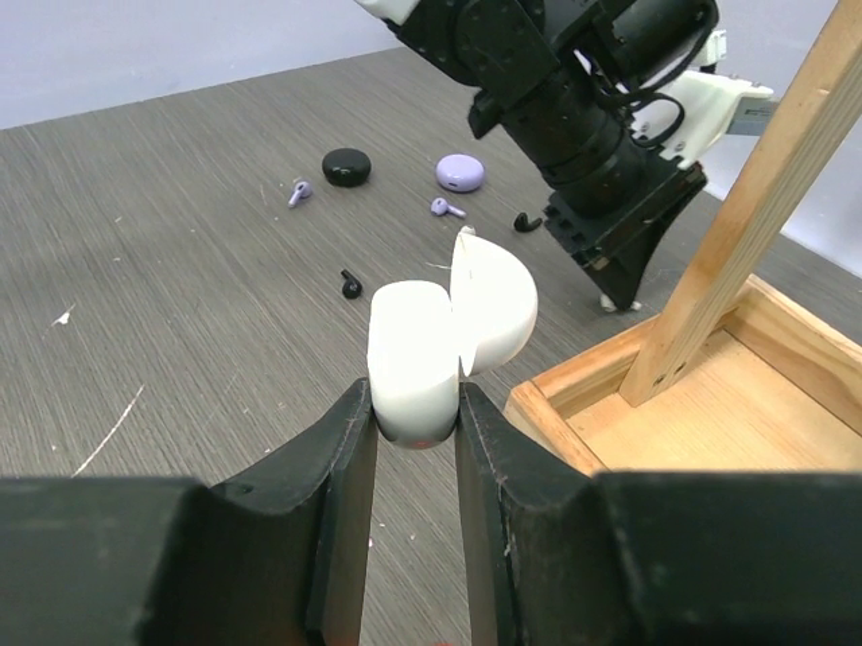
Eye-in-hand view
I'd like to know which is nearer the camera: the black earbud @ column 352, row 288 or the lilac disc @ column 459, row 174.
It looks like the black earbud is nearer.
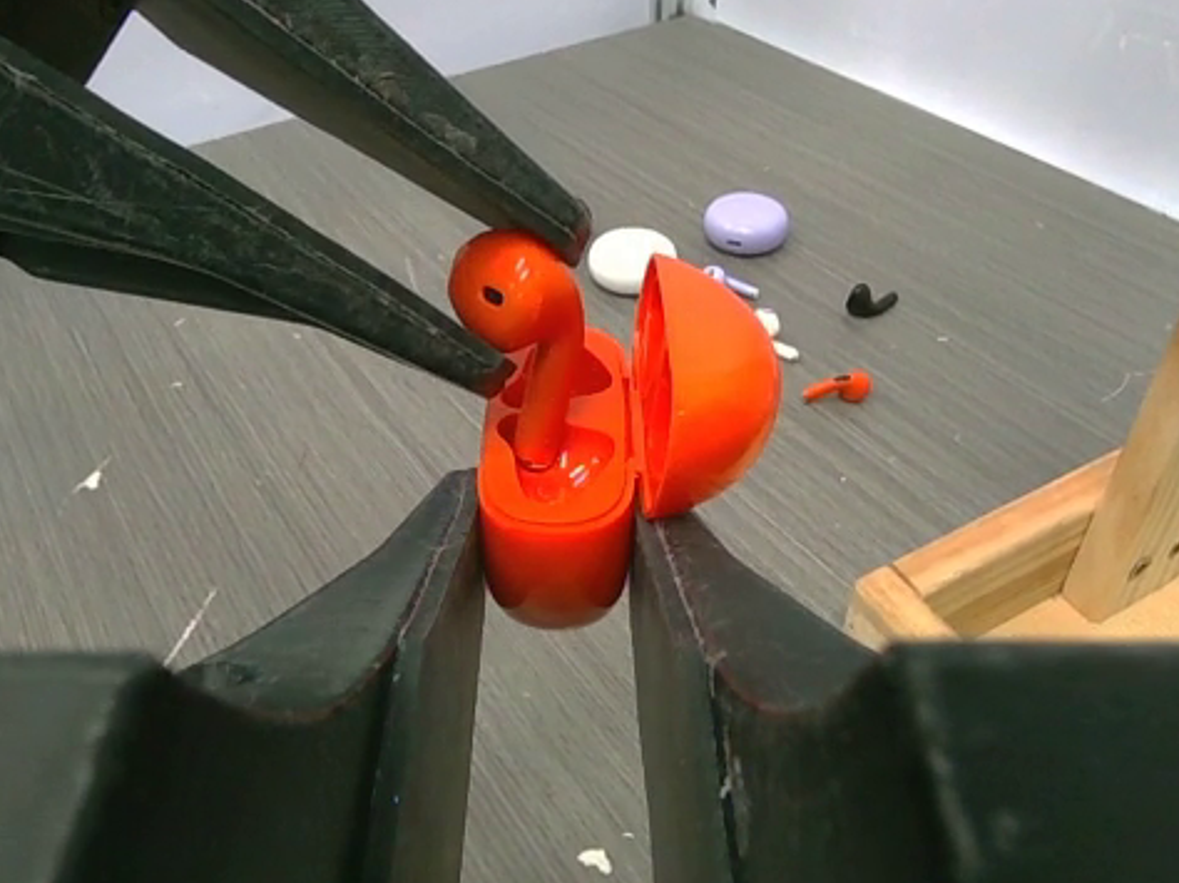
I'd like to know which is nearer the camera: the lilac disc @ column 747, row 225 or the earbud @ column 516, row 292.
It looks like the earbud is nearer.
